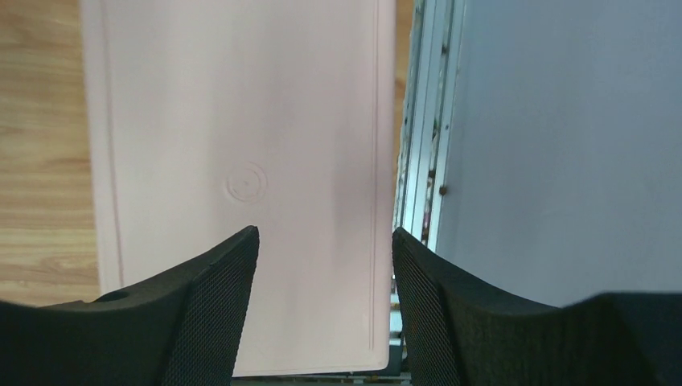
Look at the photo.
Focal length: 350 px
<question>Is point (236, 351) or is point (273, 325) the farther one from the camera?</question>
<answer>point (273, 325)</answer>
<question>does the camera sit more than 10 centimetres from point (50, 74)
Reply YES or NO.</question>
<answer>YES</answer>
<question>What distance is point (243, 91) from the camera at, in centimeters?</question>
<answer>21.4</answer>
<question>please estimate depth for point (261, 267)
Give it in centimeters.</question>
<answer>22.8</answer>
